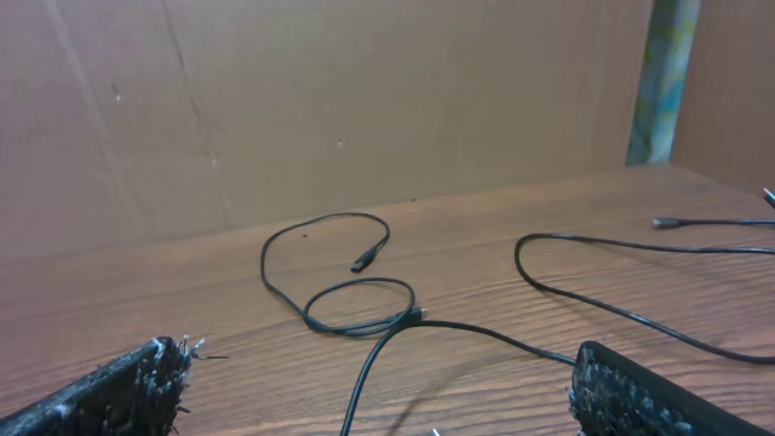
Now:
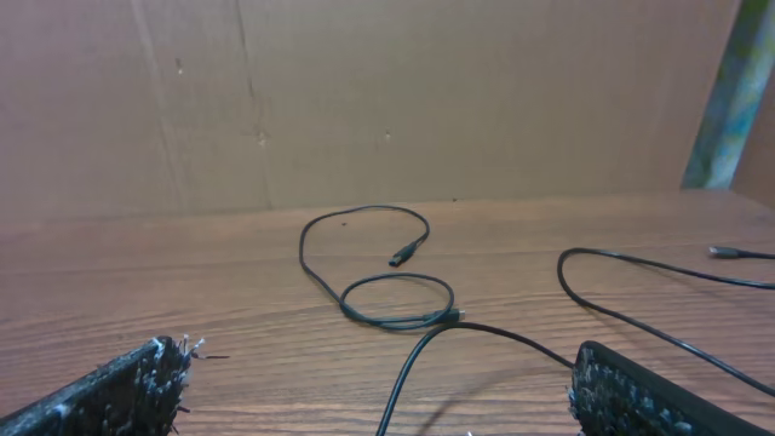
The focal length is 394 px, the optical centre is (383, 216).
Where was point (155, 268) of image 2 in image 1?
[110, 303]
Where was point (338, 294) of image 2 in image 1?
[301, 307]
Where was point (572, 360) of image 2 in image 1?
[532, 345]
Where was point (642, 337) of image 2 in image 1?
[595, 313]
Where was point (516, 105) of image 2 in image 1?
[461, 102]
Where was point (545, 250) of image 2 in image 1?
[502, 239]
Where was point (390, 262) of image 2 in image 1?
[352, 268]
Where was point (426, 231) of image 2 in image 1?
[387, 234]
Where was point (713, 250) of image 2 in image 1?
[657, 221]
